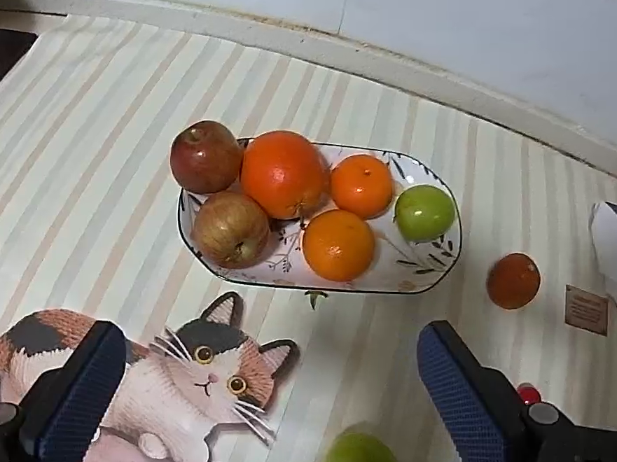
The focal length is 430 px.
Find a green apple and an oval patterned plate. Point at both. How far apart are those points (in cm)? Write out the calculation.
Green apple: pixel (424, 212), depth ≈ 37.7 cm
Oval patterned plate: pixel (435, 271), depth ≈ 37.8 cm
Gap in the image plane ≈ 5.7 cm
Depth gap = 37.8 - 37.7 = 0.1 cm
Straight-line distance = √(gap in the image plane² + depth gap²) = √(5.7² + 0.1²) = 5.7 cm
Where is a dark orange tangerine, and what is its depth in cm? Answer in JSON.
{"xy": [513, 280], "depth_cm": 35.2}
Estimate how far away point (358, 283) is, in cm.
37.3
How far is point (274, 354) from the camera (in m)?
0.356
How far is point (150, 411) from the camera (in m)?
0.323
